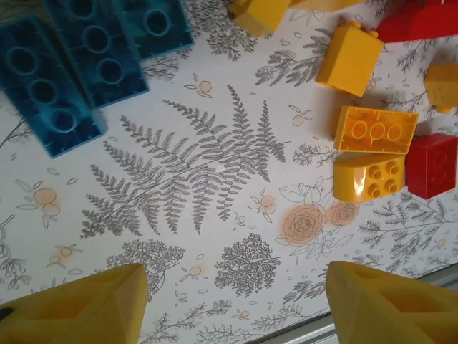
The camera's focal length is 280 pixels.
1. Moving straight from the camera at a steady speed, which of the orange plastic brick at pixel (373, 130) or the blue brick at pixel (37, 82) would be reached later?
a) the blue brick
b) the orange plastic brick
b) the orange plastic brick
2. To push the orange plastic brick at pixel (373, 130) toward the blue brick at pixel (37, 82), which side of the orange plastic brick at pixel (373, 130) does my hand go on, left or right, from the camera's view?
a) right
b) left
a) right
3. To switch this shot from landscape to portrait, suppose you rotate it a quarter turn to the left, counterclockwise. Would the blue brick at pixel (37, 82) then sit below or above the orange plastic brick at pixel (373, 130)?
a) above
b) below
b) below
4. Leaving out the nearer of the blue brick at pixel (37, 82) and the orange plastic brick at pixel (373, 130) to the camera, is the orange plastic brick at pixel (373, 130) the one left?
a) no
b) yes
b) yes
